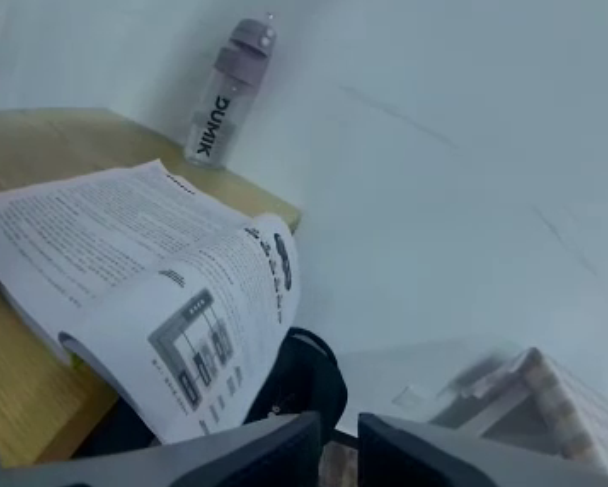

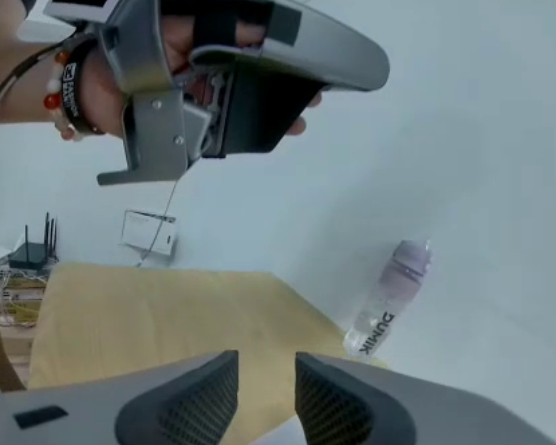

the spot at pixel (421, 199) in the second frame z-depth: 42.3 centimetres
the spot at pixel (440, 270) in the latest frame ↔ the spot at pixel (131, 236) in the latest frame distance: 122.3 centimetres
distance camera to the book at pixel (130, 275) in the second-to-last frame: 16.9 centimetres
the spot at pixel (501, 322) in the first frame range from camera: 46.5 centimetres
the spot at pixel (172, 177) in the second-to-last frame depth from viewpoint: 33.9 centimetres
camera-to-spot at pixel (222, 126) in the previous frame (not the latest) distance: 44.9 centimetres
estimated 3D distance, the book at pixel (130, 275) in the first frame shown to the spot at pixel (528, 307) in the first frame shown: 69.6 centimetres
